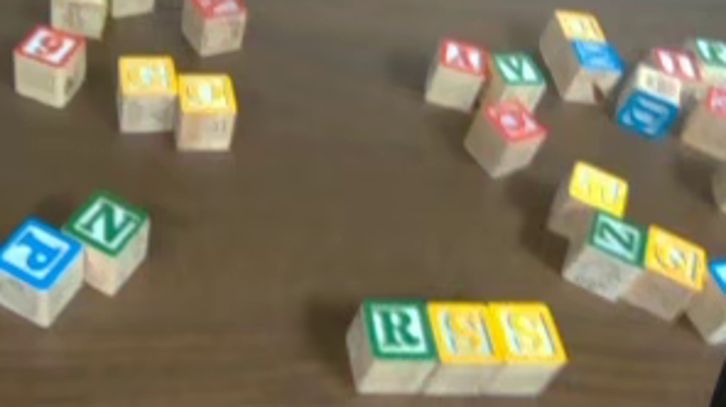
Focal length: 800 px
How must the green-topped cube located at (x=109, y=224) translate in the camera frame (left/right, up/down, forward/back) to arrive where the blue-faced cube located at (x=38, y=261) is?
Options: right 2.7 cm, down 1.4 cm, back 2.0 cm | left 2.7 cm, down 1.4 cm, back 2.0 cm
left 2.7 cm, down 1.4 cm, back 2.0 cm

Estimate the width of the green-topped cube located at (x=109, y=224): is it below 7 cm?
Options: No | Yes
Yes

